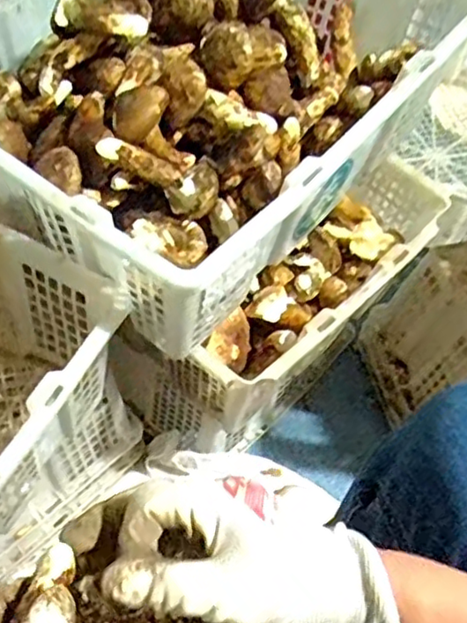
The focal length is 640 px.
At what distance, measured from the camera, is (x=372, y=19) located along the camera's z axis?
2.603ft

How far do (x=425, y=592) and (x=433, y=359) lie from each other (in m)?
0.598

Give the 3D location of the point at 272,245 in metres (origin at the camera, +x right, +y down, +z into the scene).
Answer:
(0.036, -0.062, 0.649)

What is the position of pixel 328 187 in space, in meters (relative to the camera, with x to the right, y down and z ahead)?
(0.088, -0.116, 0.654)

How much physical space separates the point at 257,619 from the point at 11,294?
1.401ft

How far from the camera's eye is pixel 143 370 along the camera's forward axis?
2.716 feet

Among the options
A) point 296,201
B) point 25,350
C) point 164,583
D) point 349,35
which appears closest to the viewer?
point 164,583

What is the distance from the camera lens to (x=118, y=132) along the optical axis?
569 millimetres

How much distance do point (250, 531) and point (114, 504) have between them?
78 millimetres

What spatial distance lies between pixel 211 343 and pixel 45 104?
27.5cm

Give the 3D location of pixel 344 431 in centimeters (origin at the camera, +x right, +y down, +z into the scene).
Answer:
(16.3, 17.9, 95.9)

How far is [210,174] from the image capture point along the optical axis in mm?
595

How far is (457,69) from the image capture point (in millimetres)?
1492

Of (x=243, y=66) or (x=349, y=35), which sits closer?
(x=243, y=66)

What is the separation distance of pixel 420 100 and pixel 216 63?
264 millimetres

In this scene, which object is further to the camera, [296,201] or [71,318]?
[71,318]

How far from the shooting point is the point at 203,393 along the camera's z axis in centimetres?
71.5

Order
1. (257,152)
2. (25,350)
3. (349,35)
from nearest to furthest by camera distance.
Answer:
(257,152)
(25,350)
(349,35)

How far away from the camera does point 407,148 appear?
130.5cm

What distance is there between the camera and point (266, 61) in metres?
0.655

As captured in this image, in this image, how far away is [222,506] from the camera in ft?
1.022

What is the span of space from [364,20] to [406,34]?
5.5cm

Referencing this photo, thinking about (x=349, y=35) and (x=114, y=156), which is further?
(x=349, y=35)
